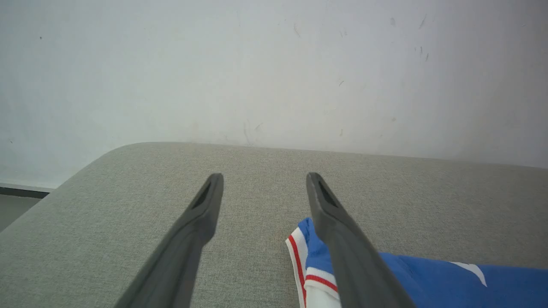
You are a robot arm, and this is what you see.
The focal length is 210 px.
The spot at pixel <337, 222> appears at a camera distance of 8 centimetres.
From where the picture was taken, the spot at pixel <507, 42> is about 43 centimetres away.
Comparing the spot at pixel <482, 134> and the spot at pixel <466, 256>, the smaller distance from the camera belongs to the spot at pixel <466, 256>.
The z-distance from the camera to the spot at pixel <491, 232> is 26 centimetres.
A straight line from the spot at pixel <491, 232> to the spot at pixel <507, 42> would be 45 centimetres long.
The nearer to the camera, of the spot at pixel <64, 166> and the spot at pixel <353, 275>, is the spot at pixel <353, 275>.
